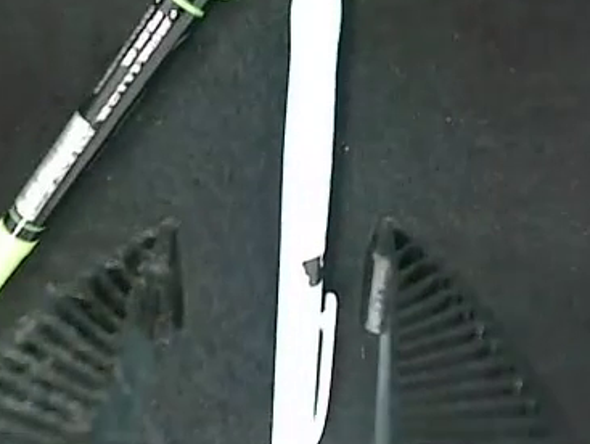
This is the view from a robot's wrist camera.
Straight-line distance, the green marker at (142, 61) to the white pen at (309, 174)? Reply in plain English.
About 1.9 inches apart.
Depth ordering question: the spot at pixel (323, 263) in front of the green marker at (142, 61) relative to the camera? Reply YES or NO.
NO
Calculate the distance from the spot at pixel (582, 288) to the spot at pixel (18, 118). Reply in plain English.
About 5.7 inches.
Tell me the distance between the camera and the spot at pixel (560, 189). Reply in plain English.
Depth: 7.1 inches.
